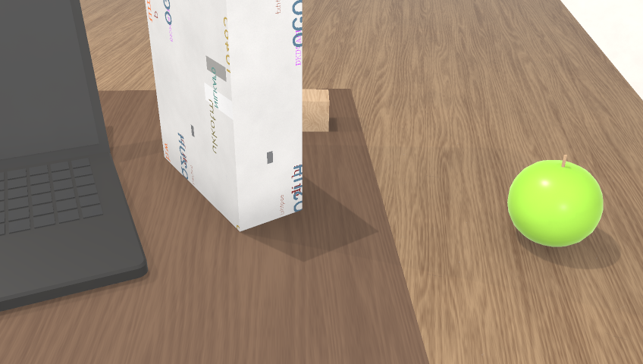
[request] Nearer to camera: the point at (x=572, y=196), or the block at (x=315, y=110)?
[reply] The point at (x=572, y=196)
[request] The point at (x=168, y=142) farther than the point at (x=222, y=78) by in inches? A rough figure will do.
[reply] 6 inches
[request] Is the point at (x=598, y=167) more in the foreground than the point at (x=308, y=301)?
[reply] Nope
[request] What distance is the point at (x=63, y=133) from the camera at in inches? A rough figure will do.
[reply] 24 inches
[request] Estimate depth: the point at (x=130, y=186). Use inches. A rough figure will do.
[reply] 23 inches
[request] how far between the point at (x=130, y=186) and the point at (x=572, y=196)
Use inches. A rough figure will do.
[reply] 15 inches
